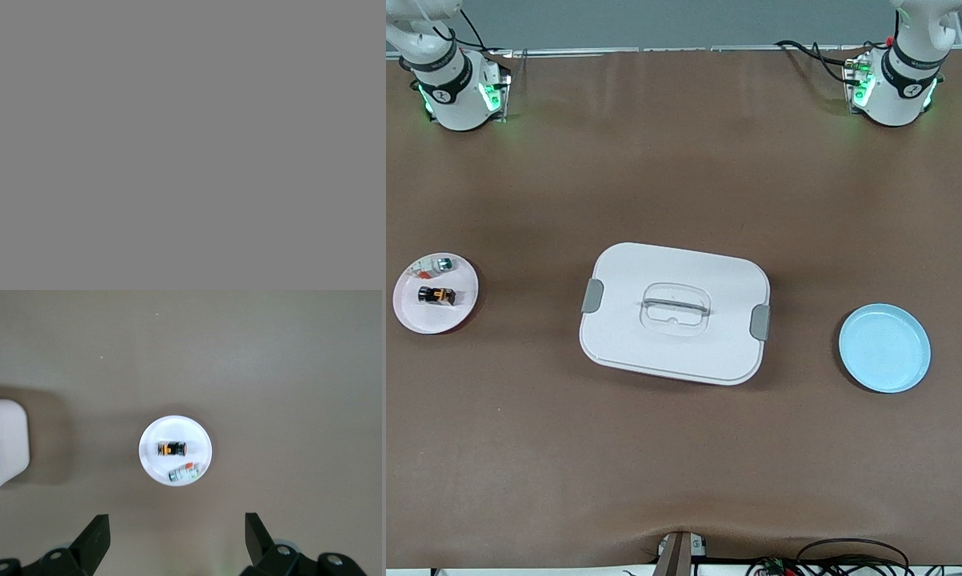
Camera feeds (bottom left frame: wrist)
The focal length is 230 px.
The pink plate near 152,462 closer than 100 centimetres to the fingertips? yep
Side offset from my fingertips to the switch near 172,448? The side offset from the fingertips to the switch near 172,448 works out to 3.5 centimetres to the left.
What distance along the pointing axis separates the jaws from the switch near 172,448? For the fingertips to be even with the switch near 172,448, the arm must advance 40.7 centimetres.
